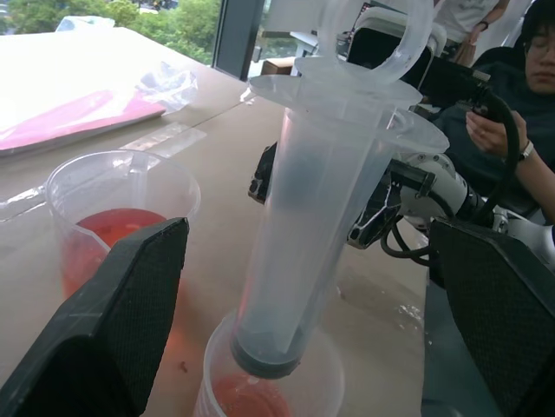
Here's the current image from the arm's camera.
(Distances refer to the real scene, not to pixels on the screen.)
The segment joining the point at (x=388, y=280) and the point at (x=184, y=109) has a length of 0.415 m.
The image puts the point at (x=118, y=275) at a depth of 0.064 m.
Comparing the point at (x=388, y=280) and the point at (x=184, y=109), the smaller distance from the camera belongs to the point at (x=388, y=280).
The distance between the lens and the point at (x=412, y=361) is 0.309 m.
